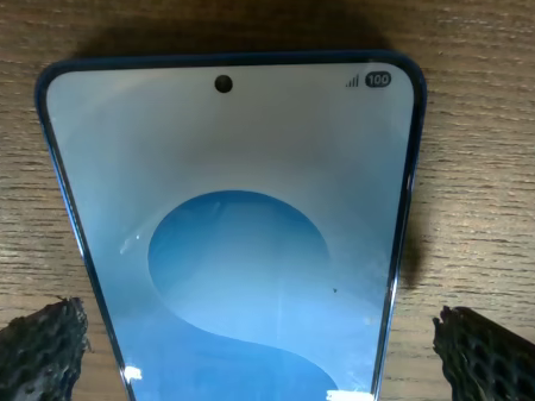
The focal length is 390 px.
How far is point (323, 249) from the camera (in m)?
0.088
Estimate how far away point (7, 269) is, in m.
0.105
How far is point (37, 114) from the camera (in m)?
0.077
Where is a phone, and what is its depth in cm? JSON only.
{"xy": [234, 156], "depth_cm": 7.7}
